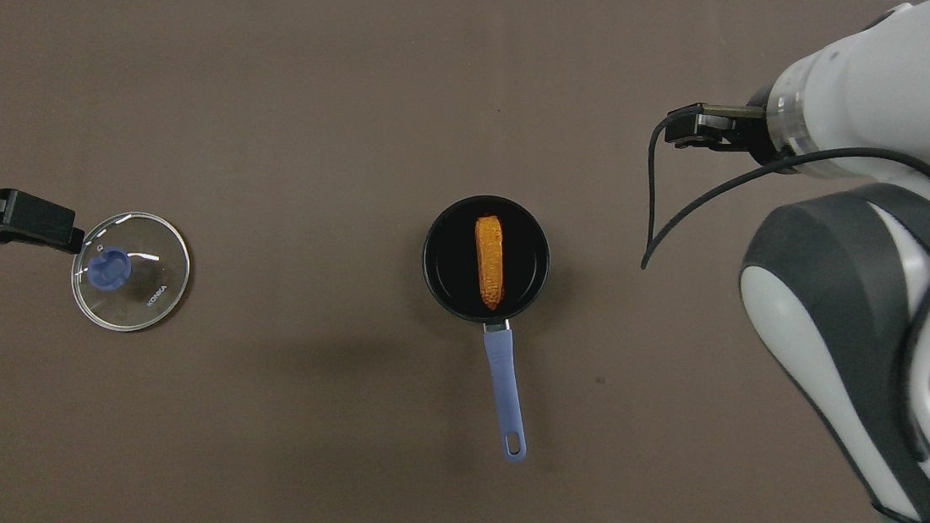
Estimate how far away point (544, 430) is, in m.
0.85
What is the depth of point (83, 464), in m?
0.82
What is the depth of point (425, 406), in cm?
84.7
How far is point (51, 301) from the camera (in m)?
0.85
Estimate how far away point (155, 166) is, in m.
0.89
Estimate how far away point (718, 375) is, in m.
0.85
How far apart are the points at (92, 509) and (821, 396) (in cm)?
94.8
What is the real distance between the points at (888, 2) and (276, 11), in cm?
98.2
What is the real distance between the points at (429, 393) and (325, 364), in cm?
15.9
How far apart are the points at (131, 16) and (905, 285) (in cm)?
108.0
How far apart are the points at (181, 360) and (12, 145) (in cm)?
43.2
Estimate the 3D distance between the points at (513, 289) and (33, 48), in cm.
85.4
